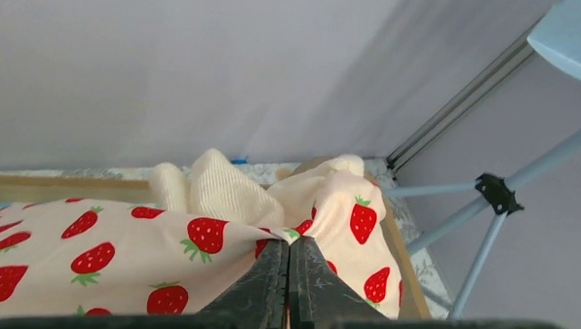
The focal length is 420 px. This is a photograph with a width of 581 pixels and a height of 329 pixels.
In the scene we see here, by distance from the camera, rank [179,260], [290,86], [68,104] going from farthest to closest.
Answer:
[290,86] → [68,104] → [179,260]

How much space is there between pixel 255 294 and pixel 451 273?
82.4 centimetres

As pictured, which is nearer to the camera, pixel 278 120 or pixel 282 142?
pixel 278 120

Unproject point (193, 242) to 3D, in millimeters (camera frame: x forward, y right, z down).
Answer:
(161, -37, 30)

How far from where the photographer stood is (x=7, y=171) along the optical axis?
522 millimetres

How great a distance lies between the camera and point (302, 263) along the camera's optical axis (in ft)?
0.353

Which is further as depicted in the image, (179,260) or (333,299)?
(179,260)

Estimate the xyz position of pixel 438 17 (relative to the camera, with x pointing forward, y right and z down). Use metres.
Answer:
(0.557, 0.195, -0.194)

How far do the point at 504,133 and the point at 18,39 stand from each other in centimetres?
71.0

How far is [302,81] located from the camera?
574 millimetres

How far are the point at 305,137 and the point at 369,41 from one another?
0.697 feet

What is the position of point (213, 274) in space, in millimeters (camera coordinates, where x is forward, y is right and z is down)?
(155, -29, 41)

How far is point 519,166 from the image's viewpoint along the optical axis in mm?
708

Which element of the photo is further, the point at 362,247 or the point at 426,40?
the point at 426,40

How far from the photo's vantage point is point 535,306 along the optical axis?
68.7cm

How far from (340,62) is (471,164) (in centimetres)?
37.2

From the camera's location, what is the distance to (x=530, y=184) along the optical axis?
2.271 ft

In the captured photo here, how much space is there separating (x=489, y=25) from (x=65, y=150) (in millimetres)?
605

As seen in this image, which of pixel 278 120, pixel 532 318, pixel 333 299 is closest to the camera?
pixel 333 299

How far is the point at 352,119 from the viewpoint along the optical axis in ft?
2.346

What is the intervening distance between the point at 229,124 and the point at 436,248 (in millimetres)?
511

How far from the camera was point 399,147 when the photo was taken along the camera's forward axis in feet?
2.898

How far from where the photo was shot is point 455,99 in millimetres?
769
